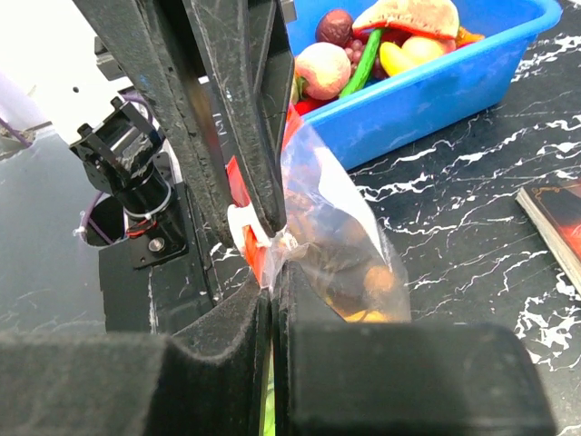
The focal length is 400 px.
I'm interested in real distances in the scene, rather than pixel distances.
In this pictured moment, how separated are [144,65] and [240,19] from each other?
1.08 inches

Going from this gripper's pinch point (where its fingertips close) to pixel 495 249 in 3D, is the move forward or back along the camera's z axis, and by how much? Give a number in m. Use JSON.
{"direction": "forward", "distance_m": 0.252}

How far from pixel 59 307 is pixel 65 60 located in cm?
27.4

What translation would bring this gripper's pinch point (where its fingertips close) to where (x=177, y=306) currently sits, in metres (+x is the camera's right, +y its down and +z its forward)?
(-0.118, 0.079, 0.284)

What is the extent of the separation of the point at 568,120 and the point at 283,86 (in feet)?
1.654

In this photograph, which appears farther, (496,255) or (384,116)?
(384,116)

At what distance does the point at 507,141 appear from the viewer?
1.605ft

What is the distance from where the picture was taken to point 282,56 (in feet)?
0.501

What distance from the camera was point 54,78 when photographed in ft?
1.234

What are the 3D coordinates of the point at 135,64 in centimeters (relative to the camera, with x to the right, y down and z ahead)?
(-4.0, -4.0, 10.2)

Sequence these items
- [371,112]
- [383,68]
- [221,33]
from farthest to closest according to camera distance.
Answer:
[383,68] > [371,112] > [221,33]

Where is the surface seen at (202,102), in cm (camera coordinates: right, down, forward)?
(-2.7, -3.6, 12.3)

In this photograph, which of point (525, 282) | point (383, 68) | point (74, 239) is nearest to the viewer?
point (525, 282)

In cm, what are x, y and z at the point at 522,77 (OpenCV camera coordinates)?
(33.5, -20.2, 55.9)

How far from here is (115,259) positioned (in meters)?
0.490

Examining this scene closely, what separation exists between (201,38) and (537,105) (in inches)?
21.97

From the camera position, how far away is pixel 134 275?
46.8cm

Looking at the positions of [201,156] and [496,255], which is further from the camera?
[496,255]

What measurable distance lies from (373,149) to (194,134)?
1.328ft

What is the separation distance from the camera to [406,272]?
0.404 metres

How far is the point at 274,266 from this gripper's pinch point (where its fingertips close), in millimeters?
31

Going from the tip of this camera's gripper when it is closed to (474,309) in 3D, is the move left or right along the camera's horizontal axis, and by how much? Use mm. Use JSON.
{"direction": "right", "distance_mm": 180}

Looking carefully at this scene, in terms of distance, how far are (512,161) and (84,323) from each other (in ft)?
1.748

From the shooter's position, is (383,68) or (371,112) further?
(383,68)

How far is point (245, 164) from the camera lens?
0.109 m

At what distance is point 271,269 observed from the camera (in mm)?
118

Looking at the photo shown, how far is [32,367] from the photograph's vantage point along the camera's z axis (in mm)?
31
